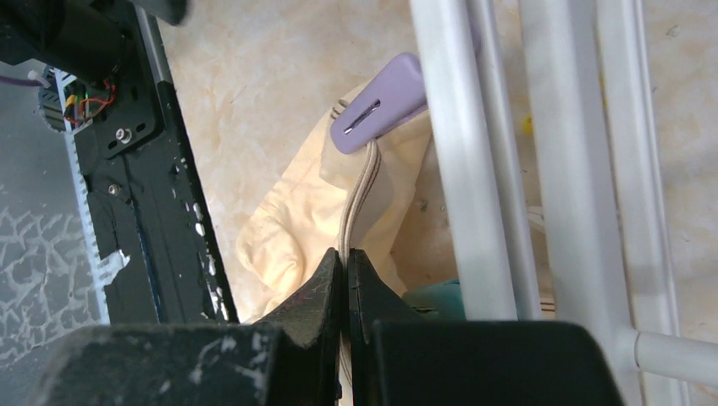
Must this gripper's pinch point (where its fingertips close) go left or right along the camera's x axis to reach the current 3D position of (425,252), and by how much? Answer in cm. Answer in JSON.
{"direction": "right", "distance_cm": 4.8}

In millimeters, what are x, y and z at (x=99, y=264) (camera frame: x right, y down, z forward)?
(-235, 53, 327)

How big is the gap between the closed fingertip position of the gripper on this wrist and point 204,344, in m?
0.117

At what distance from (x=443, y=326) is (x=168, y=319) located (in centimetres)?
32.5

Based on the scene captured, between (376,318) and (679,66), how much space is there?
245 millimetres

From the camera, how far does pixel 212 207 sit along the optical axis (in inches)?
11.90

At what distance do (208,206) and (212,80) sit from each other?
110mm

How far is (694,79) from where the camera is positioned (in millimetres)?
205

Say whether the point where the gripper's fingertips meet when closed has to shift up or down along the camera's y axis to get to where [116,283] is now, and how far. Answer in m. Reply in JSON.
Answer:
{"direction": "down", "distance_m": 0.048}

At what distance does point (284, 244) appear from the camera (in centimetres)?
26.0

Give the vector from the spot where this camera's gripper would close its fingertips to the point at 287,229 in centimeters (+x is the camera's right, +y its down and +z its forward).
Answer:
(-4.8, -0.3, 11.7)

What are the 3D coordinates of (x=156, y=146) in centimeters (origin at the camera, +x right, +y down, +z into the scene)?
(-18.2, -5.3, 32.6)

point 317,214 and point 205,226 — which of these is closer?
point 317,214

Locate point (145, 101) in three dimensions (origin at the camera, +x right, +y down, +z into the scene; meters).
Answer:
(-0.192, -0.094, 0.325)

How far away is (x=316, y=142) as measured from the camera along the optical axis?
0.275 metres

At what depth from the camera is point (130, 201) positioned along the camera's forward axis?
32.3 cm

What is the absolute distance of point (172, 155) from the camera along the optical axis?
32.0cm

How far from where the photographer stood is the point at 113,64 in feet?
1.085

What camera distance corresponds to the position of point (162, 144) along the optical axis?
325mm

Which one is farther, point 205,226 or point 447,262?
point 205,226

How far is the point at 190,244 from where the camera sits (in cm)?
30.4

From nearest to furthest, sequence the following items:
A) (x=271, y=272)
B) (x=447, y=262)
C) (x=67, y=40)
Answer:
(x=447, y=262) < (x=271, y=272) < (x=67, y=40)

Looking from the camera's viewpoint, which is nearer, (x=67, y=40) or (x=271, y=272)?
(x=271, y=272)

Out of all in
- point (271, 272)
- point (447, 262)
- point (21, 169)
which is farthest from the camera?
point (21, 169)

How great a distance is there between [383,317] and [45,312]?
16.00 inches

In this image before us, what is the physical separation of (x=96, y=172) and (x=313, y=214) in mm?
228

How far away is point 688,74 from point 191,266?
1.186 feet
